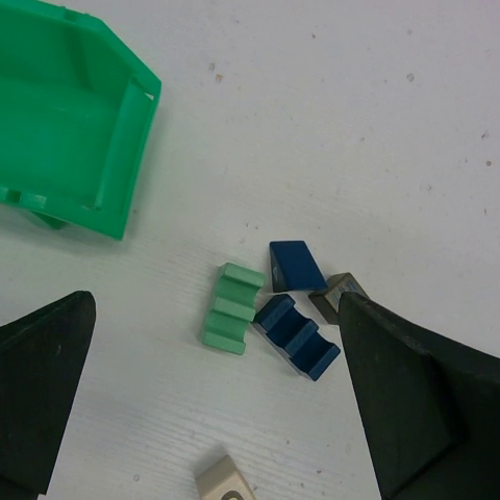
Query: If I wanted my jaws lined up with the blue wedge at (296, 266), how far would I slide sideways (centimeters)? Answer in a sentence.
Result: With respect to the gripper tips, the lateral displacement of the blue wedge at (296, 266) is 5.5 centimeters right.
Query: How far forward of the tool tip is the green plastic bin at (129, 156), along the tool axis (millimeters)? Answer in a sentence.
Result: Looking down the gripper's axis, the fingertips are behind the green plastic bin at (129, 156) by 152 millimeters.
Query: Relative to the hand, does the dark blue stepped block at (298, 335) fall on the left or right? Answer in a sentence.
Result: To grasp the dark blue stepped block at (298, 335), the jaws have to slide right.
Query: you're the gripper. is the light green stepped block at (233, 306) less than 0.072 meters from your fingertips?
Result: No.
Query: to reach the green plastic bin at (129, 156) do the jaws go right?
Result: No.
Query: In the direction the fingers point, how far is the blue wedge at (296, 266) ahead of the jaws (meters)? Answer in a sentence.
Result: The blue wedge at (296, 266) lies ahead of the gripper tips, along the gripper axis, by 0.113 meters.
